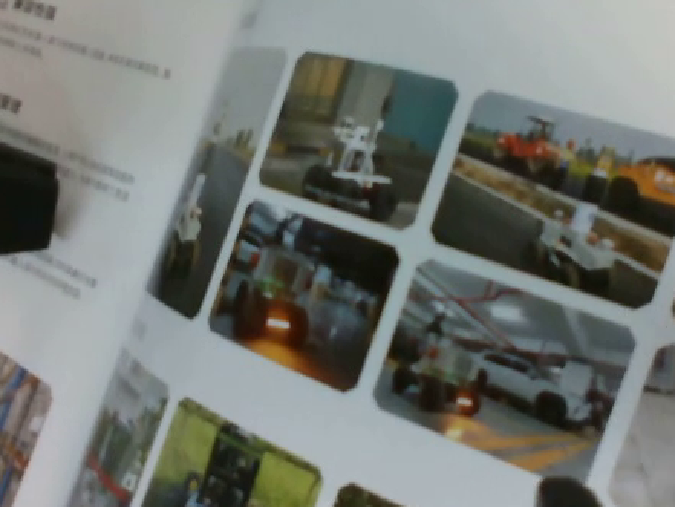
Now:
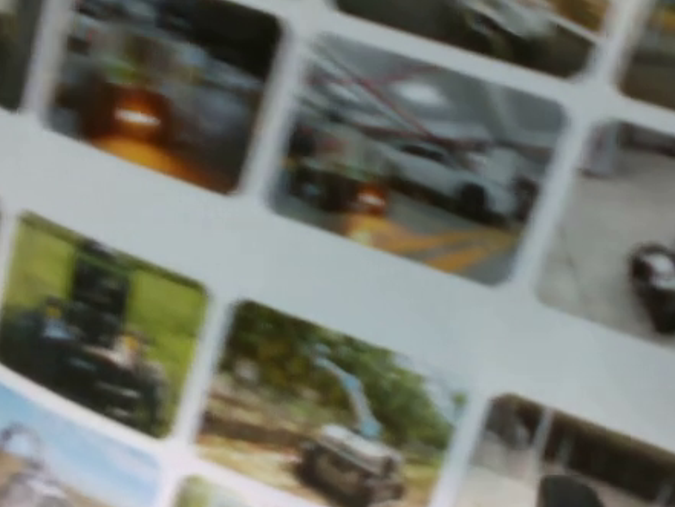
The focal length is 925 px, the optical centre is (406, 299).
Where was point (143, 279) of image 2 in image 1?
[269, 460]
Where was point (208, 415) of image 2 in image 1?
out of view
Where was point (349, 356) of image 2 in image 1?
out of view
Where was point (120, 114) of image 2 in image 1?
[264, 321]
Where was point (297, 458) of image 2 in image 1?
out of view
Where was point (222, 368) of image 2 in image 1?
out of view
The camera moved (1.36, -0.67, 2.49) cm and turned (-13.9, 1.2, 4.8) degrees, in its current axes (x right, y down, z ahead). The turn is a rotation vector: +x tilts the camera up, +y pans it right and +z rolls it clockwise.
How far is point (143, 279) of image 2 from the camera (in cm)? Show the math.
Match in image 1: (269, 460)
Lens distortion: small
Corrected for the turn = (269, 460) rotated by (13.9, -1.2, -4.8) degrees = (256, 246)
Disparity in x = 256 − 143 = 113 px
Pixels from centre = 256 − 406 = -150 px
Depth = (focal length × move right − pixels from centre × move ahead) ÷ disparity = (925 × 1.36 − (-150) × 2.49) ÷ 113 = (1258 − (-373.5)) ÷ 113 = 1631.5 ÷ 113 = 14.4 cm
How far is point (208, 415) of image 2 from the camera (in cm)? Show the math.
Match in image 1: out of view, so can't triangulate
Depth ≈ 15.1 cm
